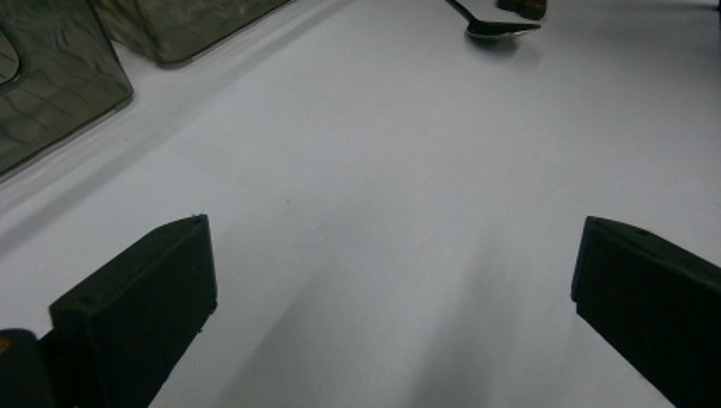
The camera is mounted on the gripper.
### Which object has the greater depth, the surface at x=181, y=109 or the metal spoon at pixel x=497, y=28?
The metal spoon at pixel x=497, y=28.

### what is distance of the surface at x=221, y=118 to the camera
17.5 centimetres.

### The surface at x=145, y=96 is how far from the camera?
18.1 centimetres.

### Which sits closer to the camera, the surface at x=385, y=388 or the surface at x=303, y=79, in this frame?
The surface at x=385, y=388.

